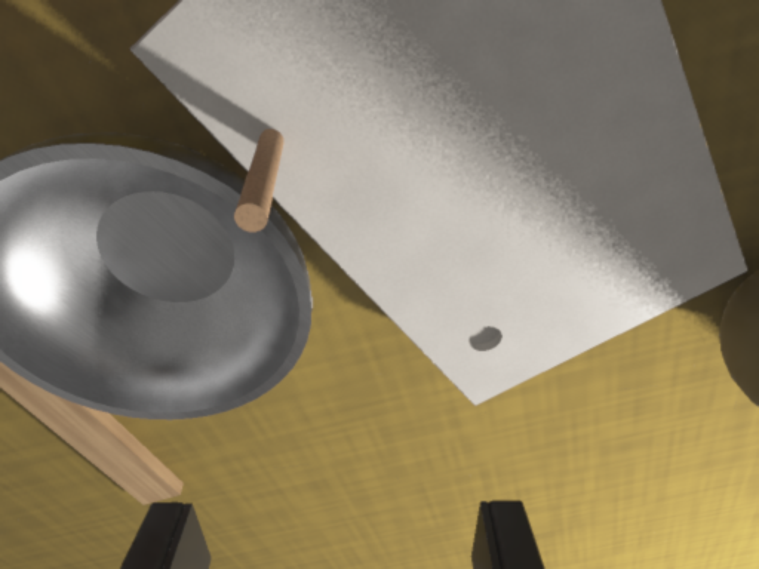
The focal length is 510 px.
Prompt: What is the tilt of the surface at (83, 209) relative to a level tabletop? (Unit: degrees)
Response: 28

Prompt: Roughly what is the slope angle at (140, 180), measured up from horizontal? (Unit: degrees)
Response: 28

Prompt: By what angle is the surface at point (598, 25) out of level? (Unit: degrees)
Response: 0

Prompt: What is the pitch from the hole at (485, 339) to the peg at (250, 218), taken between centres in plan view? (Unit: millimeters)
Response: 92

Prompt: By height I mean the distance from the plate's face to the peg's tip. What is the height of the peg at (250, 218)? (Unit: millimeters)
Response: 38

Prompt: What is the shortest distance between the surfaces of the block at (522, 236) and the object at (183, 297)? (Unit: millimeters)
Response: 4

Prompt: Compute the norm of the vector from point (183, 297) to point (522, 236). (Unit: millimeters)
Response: 121

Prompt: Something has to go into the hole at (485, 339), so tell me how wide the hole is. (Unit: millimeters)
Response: 11

